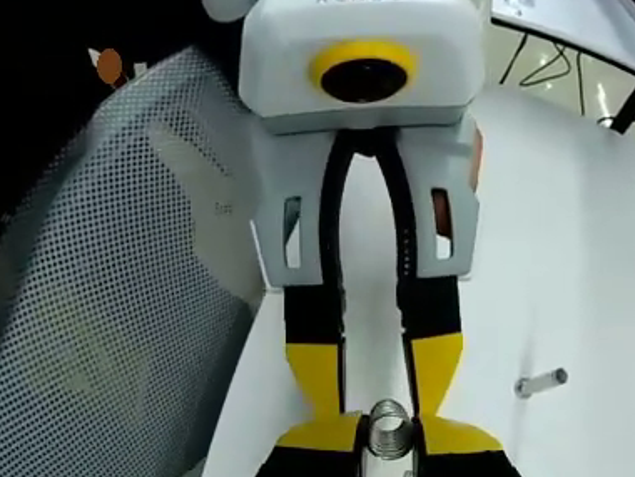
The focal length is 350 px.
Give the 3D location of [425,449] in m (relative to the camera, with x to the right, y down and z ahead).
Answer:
(0.026, 0.055, 0.078)

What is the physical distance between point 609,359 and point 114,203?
0.405 m

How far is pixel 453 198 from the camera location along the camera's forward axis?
4.92 inches

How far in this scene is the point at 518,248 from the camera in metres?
0.286

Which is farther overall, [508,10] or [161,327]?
[508,10]

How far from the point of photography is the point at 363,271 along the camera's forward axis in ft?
0.939

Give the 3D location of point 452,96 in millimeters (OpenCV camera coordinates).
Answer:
(39, -44, 96)

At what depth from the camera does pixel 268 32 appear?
0.235 feet

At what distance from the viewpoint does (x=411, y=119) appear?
0.383 feet

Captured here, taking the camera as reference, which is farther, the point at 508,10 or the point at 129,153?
the point at 508,10

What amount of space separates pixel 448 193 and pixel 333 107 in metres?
0.054

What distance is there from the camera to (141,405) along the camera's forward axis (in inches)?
8.23

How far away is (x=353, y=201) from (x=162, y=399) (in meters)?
0.234

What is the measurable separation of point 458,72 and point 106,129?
0.651ft

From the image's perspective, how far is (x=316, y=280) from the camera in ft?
0.430

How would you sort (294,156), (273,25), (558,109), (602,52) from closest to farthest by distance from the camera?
(273,25)
(294,156)
(602,52)
(558,109)

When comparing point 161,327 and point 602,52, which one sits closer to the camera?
point 161,327

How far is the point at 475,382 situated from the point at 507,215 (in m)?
0.166

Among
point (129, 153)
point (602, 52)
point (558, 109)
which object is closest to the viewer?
point (129, 153)

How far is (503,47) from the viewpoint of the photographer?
176.1cm

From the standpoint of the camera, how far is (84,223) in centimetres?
18.3

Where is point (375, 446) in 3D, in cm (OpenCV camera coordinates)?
(1.7, 6.9, 10.3)

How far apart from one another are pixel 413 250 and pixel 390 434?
6.7cm
